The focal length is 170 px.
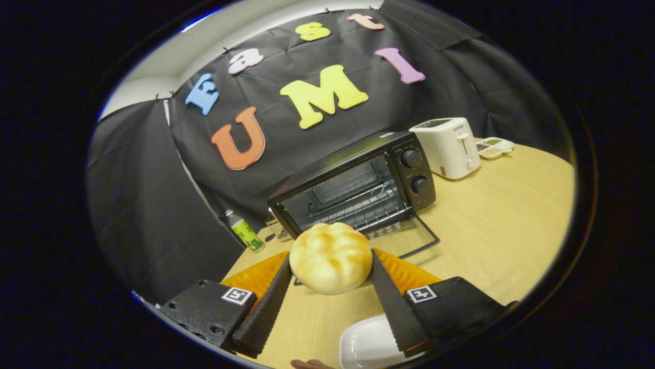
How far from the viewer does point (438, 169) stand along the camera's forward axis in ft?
1.352

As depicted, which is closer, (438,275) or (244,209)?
(438,275)

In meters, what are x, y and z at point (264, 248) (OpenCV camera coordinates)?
(-0.237, 0.230, 0.526)

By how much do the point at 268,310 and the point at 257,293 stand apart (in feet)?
0.044

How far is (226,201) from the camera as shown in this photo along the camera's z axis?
0.785 meters

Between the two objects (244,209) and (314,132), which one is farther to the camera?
(244,209)

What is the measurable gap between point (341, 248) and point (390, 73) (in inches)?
34.84

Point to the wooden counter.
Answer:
(490, 241)

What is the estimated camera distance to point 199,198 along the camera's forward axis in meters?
0.699

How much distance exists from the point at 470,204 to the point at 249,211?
0.898 m

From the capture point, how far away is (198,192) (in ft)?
2.310

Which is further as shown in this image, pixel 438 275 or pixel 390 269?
pixel 438 275

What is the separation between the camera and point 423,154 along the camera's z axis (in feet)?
0.897

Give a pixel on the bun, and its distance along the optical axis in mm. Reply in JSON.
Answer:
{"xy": [331, 257], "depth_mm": 112}

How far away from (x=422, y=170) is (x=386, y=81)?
630mm

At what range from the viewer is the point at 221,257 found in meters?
0.678

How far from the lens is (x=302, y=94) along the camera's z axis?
25.87 inches

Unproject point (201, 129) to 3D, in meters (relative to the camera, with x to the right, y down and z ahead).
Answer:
(-0.756, -0.414, 0.690)

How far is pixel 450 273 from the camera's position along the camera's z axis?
0.553ft
